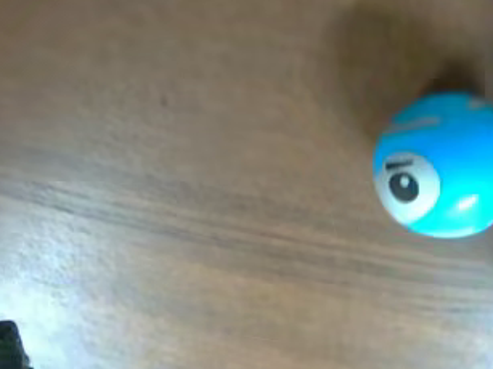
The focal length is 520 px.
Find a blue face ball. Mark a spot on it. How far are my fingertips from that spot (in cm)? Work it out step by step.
Where the fingertips would meet: at (276, 347), depth ≈ 9.5 cm
Blue face ball: at (448, 151), depth ≈ 19.4 cm
Forward = object depth − fingertip depth = 19.4 − 9.5 = 9.9 cm
Right of the fingertips ≈ 6.3 cm
Down from the fingertips ≈ -3.8 cm
Straight-line distance = √(forward² + right² + down²) = √(9.9² + 6.3² + (-3.8)²) = 12.3 cm
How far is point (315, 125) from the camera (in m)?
0.256
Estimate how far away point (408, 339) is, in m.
0.288
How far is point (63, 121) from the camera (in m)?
0.278
